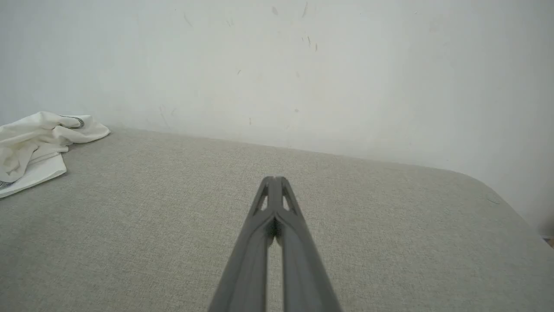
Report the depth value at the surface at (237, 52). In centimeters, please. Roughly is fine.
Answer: 51cm
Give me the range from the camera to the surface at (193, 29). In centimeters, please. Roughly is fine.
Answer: 49cm
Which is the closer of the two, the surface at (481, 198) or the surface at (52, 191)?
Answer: the surface at (52, 191)
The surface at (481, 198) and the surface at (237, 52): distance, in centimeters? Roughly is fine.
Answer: 59cm
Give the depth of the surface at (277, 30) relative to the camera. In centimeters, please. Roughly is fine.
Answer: 47cm
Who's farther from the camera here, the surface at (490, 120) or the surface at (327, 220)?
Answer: the surface at (490, 120)
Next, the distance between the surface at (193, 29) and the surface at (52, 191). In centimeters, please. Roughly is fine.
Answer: 42cm
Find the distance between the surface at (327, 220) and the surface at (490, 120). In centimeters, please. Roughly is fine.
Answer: 54cm
